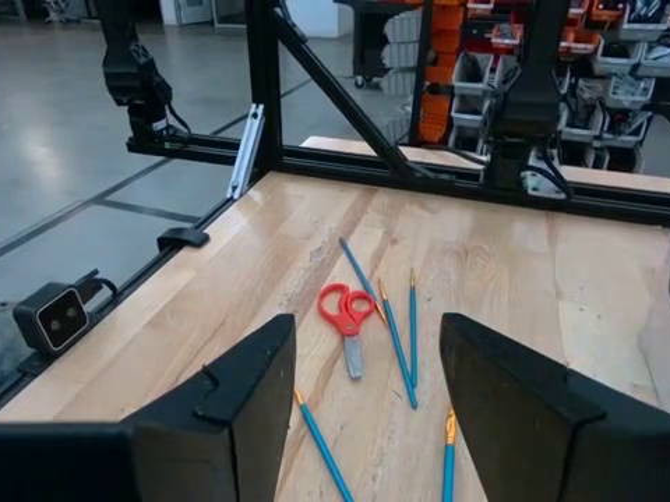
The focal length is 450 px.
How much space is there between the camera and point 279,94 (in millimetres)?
691

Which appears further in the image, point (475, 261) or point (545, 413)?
point (475, 261)

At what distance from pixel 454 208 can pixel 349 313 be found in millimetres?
277

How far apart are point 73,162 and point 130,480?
3.502 metres

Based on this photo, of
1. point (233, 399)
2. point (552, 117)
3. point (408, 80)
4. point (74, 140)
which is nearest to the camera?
point (233, 399)

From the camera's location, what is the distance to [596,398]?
6.5cm

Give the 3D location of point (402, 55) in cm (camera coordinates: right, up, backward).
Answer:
(39.5, 114.8, -264.1)

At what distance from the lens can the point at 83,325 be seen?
407 mm

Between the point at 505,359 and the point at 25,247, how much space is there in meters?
2.552

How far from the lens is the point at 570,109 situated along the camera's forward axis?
205.0 cm

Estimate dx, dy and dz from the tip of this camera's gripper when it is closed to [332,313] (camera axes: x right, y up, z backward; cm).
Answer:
(-1.0, -4.2, -33.6)

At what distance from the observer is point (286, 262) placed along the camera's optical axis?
518 millimetres

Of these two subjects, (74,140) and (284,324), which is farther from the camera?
(74,140)

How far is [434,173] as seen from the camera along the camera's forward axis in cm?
69.1

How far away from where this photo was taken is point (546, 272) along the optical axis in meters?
0.508

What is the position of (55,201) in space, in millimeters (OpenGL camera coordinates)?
(-1612, 285, -2530)

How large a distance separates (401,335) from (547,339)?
0.442 ft

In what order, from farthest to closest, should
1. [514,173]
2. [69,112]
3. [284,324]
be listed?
[69,112] > [514,173] > [284,324]

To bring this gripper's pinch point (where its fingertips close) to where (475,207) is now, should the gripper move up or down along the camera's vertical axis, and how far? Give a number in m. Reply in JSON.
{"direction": "up", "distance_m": 0.081}

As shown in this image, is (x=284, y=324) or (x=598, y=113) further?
(x=598, y=113)

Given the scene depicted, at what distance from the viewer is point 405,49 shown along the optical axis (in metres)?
2.619

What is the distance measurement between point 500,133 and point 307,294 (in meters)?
0.350

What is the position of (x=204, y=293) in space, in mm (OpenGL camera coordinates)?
(-137, -45, -469)

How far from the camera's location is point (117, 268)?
1.979m

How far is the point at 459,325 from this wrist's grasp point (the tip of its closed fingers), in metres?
0.023

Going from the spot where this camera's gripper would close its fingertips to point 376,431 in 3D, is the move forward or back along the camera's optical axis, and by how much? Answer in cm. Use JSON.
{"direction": "forward", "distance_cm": 22.3}

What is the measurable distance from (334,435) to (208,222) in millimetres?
363
